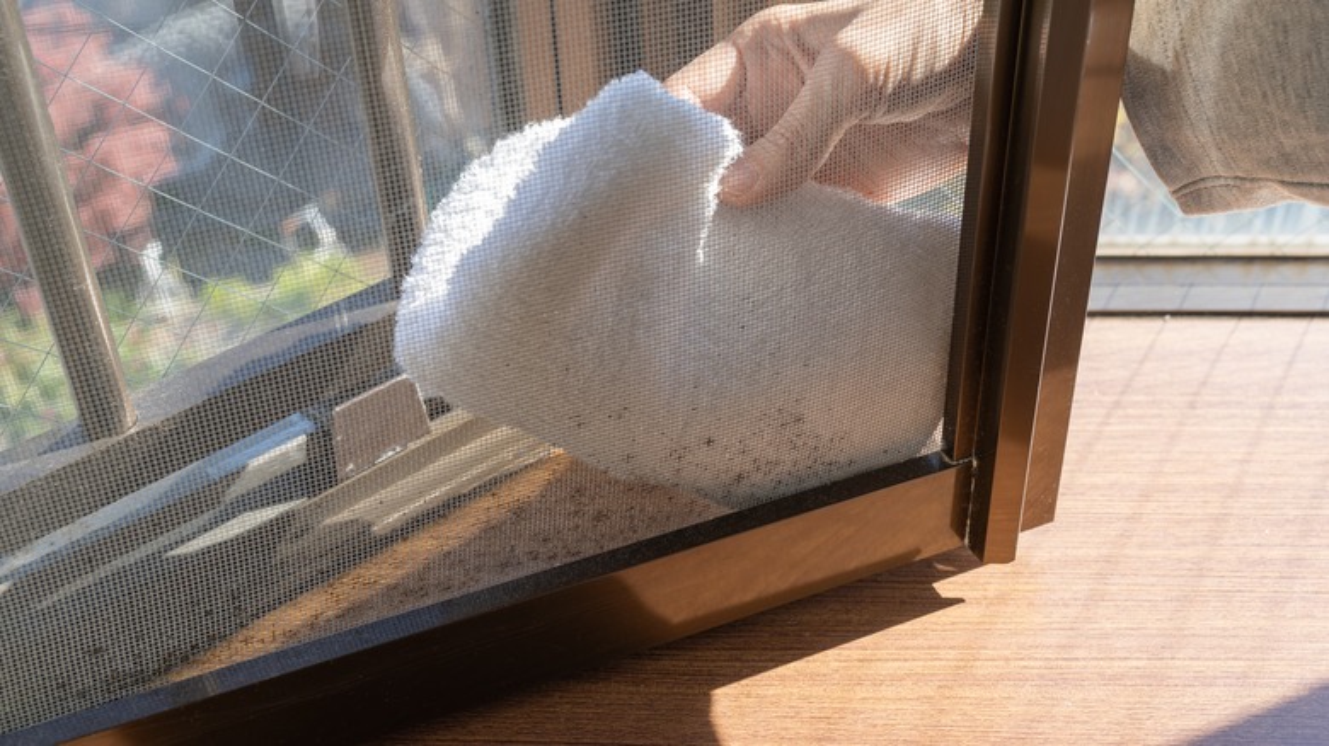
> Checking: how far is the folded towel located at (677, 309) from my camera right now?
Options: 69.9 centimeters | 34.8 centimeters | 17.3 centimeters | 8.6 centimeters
69.9 centimeters
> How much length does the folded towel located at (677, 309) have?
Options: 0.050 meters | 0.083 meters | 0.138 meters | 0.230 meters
0.230 meters
